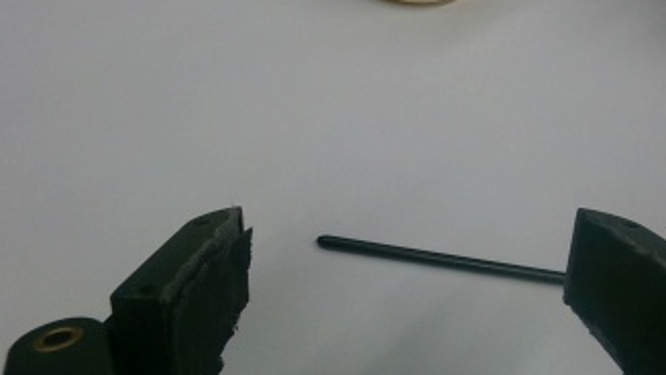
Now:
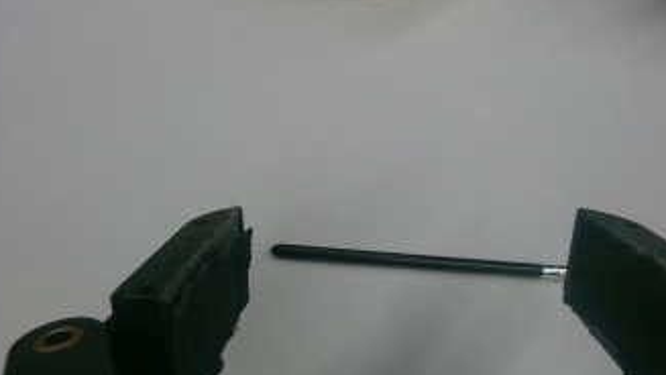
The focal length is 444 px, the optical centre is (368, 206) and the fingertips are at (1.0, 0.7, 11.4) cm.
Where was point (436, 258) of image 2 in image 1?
[441, 255]
